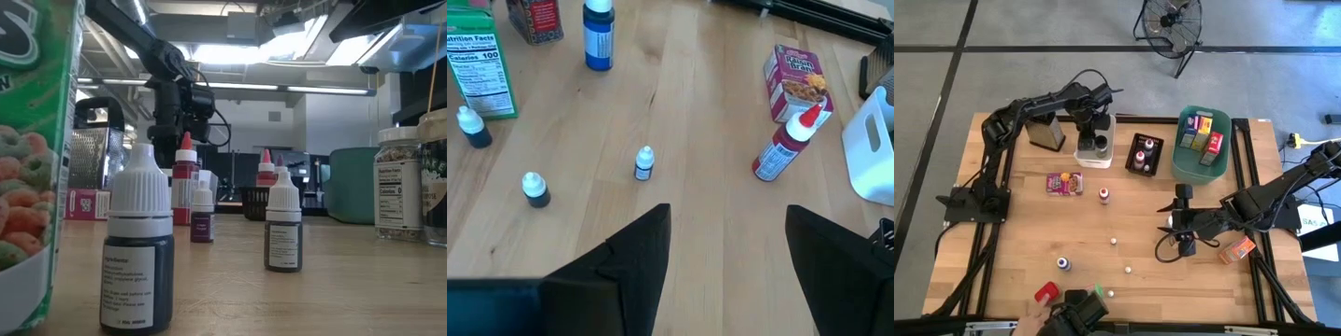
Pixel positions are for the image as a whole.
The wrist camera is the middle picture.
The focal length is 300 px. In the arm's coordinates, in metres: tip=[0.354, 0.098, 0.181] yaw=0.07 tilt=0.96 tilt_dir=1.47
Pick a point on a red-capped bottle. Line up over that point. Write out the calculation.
Red-capped bottle: at (785, 148)
Going straight down, the gripper lands at: (662, 304)
Offset right in the picture ≈ 0.109 m
Offset up in the picture ≈ 0.146 m
Picture right, in the arm's axes = (cos(yaw), sin(yaw)) = (cos(0.07), sin(0.07)) = (0.998, 0.070)
Picture up, in the arm's axes = (-sin(yaw), cos(yaw)) = (-0.070, 0.998)
Move = offset right × picture right + offset up × picture up = 0.109 × (0.998, 0.070) + 0.146 × (-0.070, 0.998) = (0.099, 0.153) m
New position = tip + move = (0.354, 0.098) + (0.099, 0.153) = (0.453, 0.251) m
Distance to move = √(0.099² + 0.153²) = 0.182 m
Lined up already (within 0.02 m)? 0.182 ≥ 0.02, so no
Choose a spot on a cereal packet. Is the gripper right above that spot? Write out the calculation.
Cereal packet: at (798, 79)
Going straight down, the gripper lands at: (662, 304)
Offset right in the picture ≈ 0.163 m
Offset up in the picture ≈ 0.293 m
Picture right, in the arm's axes = (cos(yaw), sin(yaw)) = (cos(0.07), sin(0.07)) = (0.998, 0.070)
Picture up, in the arm's axes = (-sin(yaw), cos(yaw)) = (-0.070, 0.998)
Move = offset right × picture right + offset up × picture up = 0.163 × (0.998, 0.070) + 0.293 × (-0.070, 0.998) = (0.142, 0.304) m
New position = tip + move = (0.354, 0.098) + (0.142, 0.304) = (0.496, 0.402) m
Distance to move = √(0.142² + 0.304²) = 0.336 m
Lined up (within 0.02 m)? 0.336 ≥ 0.02, so no
